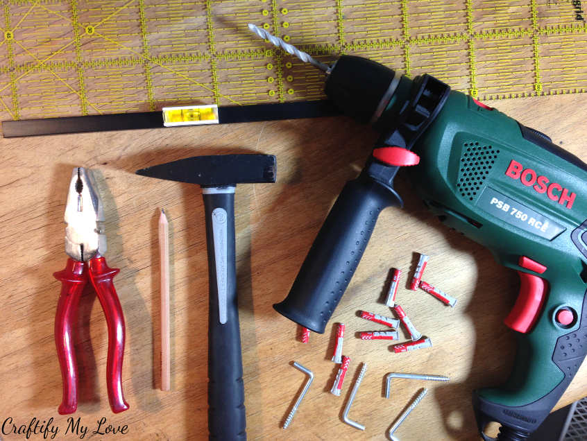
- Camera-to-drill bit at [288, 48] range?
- about 399 millimeters
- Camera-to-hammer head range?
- about 386 millimeters
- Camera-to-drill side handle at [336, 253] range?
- about 366 millimeters
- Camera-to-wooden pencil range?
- about 407 millimeters
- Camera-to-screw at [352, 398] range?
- about 412 millimeters
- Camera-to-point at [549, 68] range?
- about 423 millimeters
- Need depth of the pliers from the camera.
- about 388 millimeters
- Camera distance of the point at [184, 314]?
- about 413 millimeters
